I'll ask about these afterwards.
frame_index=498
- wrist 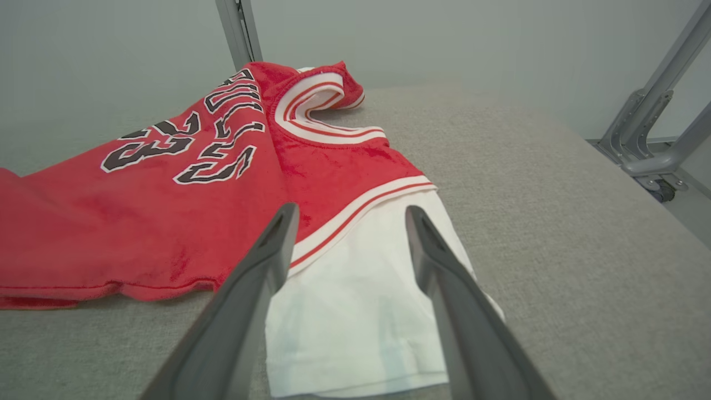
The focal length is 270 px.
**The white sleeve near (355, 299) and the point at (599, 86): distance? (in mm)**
895

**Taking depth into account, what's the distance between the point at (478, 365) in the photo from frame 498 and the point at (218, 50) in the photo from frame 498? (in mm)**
683

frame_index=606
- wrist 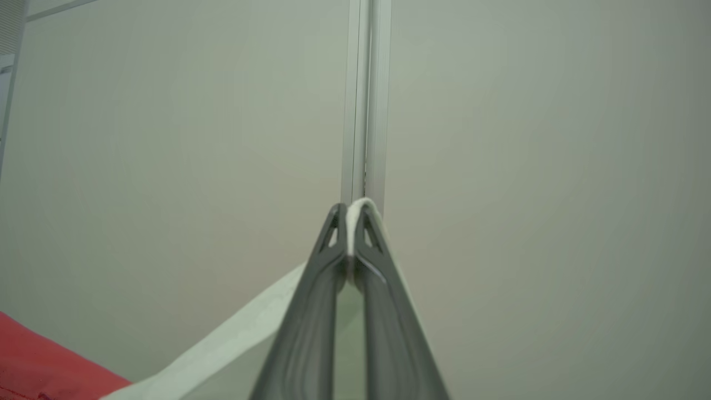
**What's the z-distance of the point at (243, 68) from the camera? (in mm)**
477

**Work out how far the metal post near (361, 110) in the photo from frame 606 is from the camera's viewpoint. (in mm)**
434

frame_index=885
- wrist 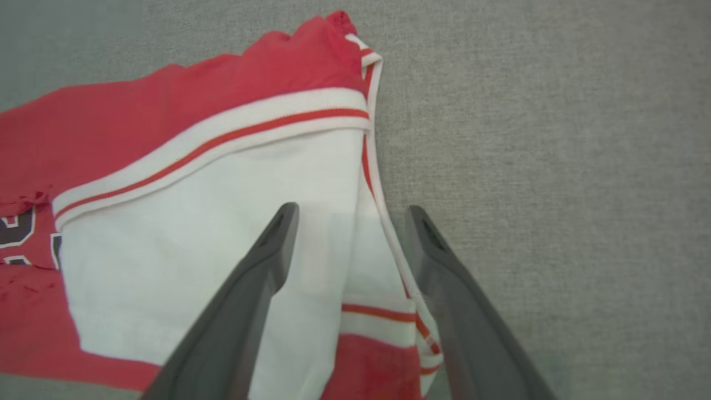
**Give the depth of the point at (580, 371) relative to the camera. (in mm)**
105

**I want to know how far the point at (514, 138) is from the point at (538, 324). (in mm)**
81

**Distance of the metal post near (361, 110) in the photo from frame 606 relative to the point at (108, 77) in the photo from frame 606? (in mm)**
554

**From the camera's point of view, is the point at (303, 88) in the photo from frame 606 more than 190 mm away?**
Yep

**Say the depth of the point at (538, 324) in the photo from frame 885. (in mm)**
110

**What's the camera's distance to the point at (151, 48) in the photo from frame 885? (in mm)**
164

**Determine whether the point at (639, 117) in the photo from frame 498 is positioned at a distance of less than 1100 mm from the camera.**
Yep

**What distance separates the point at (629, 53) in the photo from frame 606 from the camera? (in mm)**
342

